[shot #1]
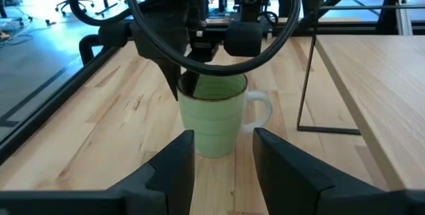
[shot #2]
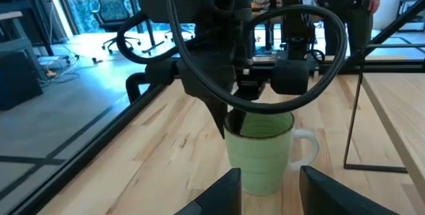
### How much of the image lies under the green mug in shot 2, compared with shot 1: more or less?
less

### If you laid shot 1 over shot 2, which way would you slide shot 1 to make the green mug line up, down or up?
down

